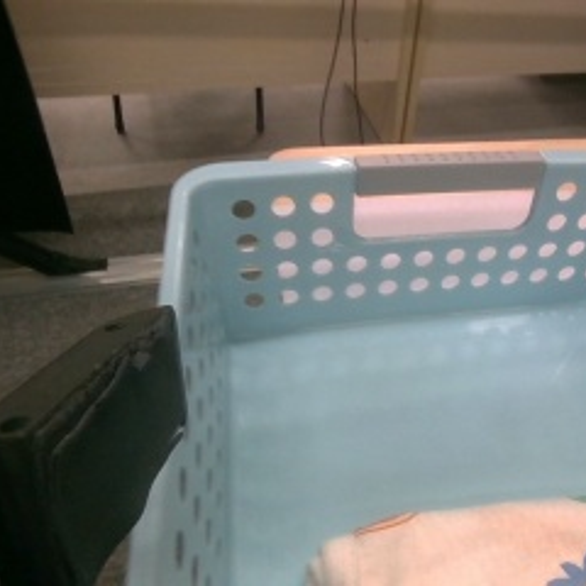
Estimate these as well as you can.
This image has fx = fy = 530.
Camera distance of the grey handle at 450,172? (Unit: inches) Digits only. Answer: 8.3
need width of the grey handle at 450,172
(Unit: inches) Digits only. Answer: 0.6
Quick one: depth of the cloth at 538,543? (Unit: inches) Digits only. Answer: 6.8
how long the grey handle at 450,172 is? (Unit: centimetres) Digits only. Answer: 7.8
